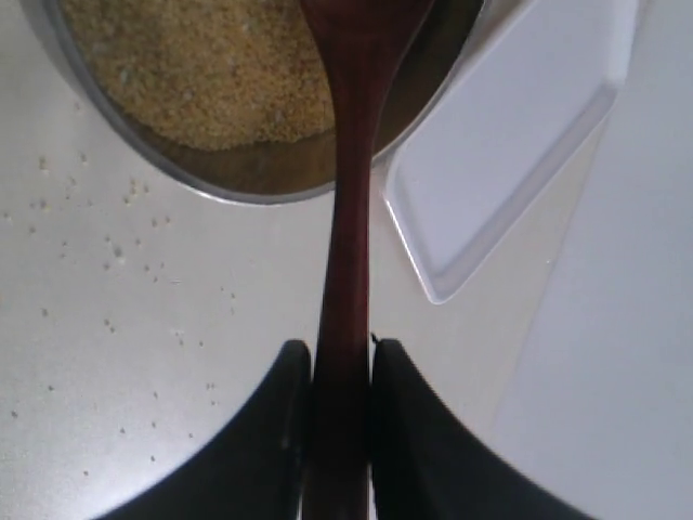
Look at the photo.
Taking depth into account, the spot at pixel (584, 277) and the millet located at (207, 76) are 56.6 cm apart.
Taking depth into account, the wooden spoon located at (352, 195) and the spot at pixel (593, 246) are 54.0 cm apart.
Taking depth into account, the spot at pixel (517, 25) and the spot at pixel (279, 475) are 31.0 cm apart.
